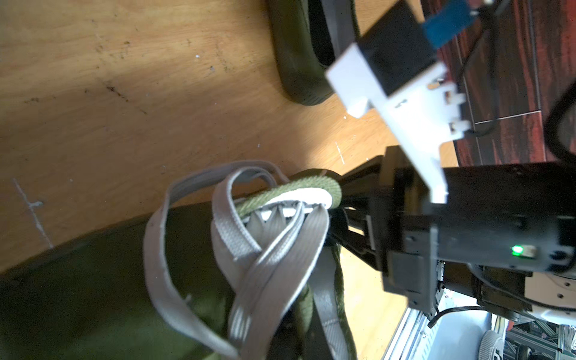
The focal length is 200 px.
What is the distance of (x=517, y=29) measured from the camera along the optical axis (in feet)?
1.358

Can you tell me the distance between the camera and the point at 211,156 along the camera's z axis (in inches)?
7.38

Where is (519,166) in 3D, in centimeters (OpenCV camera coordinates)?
(13.0, -0.8, 11.5)

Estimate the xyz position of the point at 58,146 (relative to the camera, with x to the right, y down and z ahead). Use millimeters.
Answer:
(-154, -21, 132)

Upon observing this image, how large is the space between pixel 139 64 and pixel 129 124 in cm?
4.6

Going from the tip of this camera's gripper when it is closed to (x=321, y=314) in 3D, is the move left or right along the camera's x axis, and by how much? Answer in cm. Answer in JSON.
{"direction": "right", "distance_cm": 1.8}

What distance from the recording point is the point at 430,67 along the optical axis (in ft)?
0.290

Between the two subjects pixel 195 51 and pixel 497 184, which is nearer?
pixel 497 184

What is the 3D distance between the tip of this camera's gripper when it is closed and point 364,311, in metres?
0.282

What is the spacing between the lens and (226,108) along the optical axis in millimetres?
196

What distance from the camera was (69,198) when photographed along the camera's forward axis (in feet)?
0.440

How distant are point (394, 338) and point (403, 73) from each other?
430 millimetres

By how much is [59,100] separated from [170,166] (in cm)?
7.3

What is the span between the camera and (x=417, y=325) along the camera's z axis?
0.406 m

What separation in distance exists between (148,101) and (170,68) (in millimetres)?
33

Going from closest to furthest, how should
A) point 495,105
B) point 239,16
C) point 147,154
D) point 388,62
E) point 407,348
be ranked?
point 388,62 → point 147,154 → point 239,16 → point 407,348 → point 495,105

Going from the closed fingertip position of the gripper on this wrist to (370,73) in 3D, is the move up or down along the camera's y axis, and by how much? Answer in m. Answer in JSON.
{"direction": "up", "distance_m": 0.099}

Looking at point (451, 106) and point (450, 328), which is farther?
point (450, 328)

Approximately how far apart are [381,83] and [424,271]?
96 mm

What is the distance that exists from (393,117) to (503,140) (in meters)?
0.655

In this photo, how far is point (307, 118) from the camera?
0.255 m

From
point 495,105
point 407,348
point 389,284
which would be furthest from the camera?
point 495,105

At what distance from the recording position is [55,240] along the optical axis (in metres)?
0.131

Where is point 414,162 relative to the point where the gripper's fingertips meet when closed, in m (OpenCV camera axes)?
(0.062, -0.060, 0.008)

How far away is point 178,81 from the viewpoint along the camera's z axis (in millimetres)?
172

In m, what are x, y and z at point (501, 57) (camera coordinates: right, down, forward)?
(0.464, -0.259, 0.448)

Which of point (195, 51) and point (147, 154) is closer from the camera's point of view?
point (147, 154)
